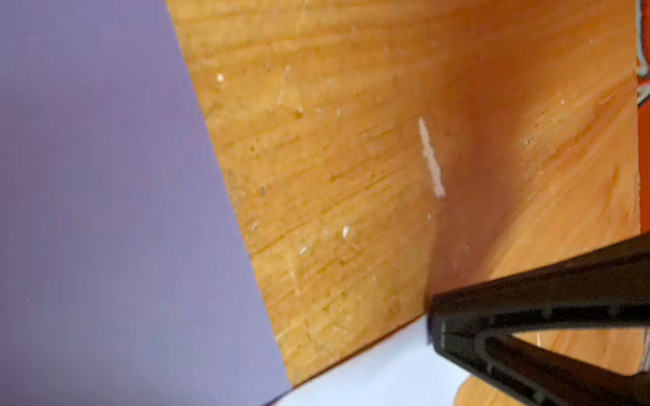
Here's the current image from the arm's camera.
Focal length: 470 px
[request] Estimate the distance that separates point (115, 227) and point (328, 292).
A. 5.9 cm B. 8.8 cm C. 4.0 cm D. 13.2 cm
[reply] A
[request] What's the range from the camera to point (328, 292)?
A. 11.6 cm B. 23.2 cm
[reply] A
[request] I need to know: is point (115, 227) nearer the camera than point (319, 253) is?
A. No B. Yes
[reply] B
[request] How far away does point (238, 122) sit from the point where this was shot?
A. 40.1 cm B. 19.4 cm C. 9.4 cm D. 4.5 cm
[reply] C
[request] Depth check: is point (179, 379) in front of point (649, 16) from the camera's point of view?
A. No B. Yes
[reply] B
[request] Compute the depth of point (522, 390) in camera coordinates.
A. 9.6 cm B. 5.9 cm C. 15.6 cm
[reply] C
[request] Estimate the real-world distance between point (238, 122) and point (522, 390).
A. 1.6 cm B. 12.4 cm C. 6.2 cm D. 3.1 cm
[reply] B
